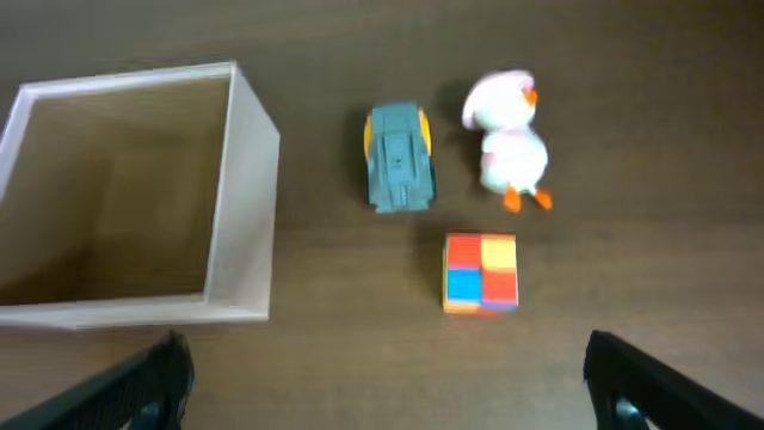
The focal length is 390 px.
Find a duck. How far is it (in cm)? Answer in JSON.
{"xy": [503, 97], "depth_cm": 32.5}
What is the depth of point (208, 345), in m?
0.33
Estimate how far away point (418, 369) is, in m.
0.31
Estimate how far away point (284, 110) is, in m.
0.41
